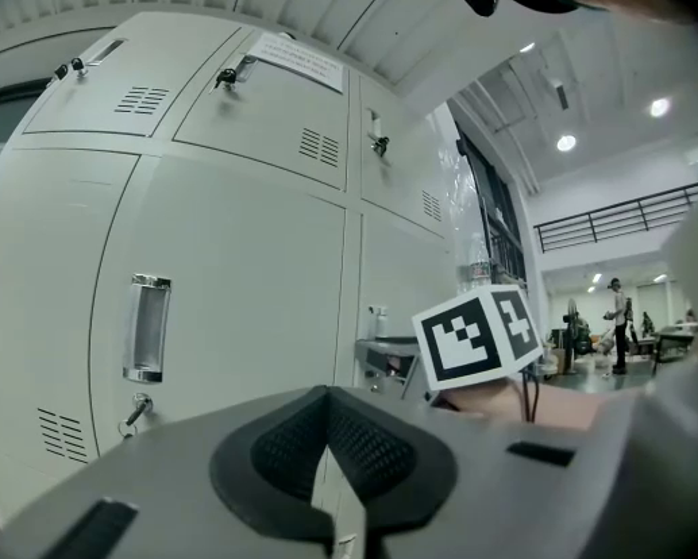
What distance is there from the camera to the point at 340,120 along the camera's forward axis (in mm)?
342

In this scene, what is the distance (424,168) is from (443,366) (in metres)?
0.501

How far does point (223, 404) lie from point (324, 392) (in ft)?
0.532

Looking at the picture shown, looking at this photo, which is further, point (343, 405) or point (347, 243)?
point (347, 243)

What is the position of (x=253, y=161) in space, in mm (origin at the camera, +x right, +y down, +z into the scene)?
(-125, -161, 235)

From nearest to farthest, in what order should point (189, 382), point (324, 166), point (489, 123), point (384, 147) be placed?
point (189, 382) → point (324, 166) → point (384, 147) → point (489, 123)

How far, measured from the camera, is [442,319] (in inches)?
6.05

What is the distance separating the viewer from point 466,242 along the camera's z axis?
0.680 metres

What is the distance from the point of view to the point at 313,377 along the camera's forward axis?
0.239 m

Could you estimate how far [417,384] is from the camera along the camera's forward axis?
0.531 ft

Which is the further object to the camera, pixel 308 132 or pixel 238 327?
pixel 308 132

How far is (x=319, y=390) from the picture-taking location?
98 mm

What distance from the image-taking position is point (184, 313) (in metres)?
0.168

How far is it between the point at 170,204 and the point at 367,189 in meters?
0.297

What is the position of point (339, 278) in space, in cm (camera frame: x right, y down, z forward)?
(-1.3, -0.1, 28.2)

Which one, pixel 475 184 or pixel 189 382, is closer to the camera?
pixel 189 382

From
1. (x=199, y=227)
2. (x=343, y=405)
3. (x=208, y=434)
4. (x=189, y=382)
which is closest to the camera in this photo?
(x=208, y=434)

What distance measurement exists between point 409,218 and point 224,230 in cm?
33.3

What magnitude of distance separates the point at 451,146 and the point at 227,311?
2.498 metres

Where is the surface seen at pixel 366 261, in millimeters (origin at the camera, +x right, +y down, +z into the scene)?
(27, -28, 315)

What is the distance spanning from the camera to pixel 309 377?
0.773 feet

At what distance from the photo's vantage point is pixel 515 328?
0.409 feet

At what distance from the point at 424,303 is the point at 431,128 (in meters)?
0.586
